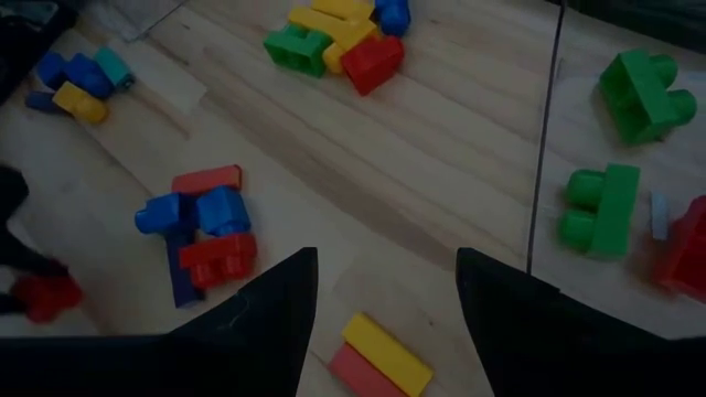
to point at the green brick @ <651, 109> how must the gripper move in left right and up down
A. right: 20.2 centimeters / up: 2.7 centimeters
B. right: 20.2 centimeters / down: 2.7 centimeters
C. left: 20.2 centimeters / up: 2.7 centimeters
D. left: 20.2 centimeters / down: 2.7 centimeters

A

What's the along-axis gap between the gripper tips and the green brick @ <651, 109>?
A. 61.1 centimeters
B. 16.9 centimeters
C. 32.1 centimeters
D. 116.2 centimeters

B

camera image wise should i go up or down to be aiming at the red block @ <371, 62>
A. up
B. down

A

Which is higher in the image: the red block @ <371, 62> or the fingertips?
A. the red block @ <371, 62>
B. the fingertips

A

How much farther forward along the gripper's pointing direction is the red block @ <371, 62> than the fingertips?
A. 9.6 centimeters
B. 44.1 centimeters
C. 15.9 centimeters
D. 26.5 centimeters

D

